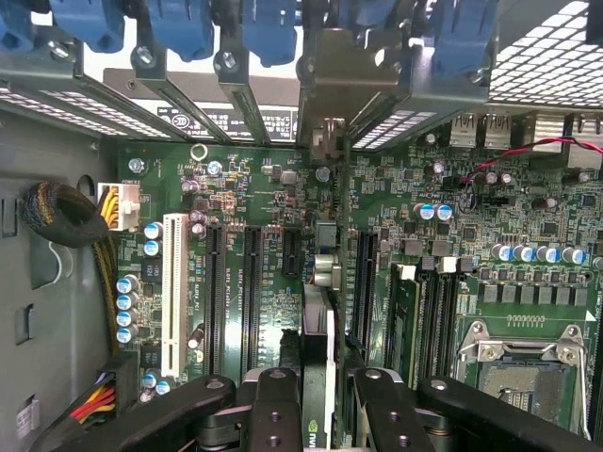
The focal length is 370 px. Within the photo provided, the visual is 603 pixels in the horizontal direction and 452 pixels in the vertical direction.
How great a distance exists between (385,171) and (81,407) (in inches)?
7.34

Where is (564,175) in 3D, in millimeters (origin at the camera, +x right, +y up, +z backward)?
(146, 30, -203)

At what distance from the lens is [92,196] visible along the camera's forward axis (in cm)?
18.6

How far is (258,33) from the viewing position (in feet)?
0.260

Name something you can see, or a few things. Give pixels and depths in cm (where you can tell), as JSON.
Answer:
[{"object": "green motherboard", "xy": [236, 188], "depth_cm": 20.0}, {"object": "blue latches", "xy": [180, 23], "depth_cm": 7.6}, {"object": "bundled cables", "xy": [57, 212]}, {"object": "graphics card", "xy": [319, 349], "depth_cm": 12.9}]

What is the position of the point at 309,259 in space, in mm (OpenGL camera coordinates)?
(5, -16, -204)

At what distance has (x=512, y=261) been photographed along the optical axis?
20.7cm

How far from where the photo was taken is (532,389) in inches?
8.36

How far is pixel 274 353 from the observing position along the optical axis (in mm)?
208

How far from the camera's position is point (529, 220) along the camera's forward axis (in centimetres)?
20.5

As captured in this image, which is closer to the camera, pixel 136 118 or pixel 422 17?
pixel 422 17

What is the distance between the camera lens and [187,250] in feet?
0.653

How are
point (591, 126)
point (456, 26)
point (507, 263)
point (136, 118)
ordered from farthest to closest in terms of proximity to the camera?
point (507, 263), point (591, 126), point (136, 118), point (456, 26)

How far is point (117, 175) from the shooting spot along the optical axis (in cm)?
19.9

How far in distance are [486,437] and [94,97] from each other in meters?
0.138

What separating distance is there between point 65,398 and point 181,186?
4.54 inches

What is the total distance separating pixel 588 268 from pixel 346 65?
7.99 inches
